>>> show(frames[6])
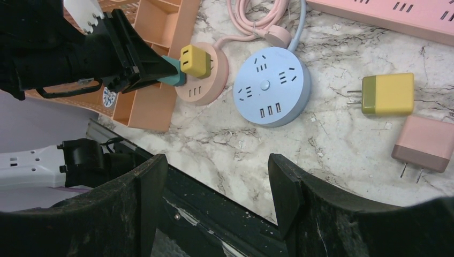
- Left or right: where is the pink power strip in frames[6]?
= right
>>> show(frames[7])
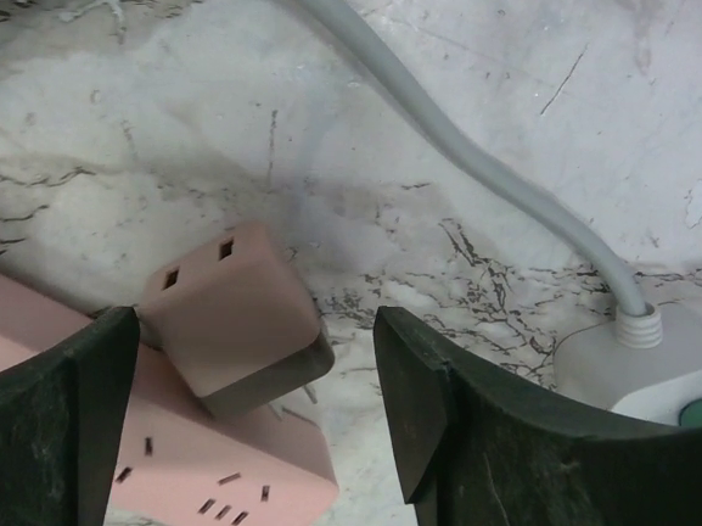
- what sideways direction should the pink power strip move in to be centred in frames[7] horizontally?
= right
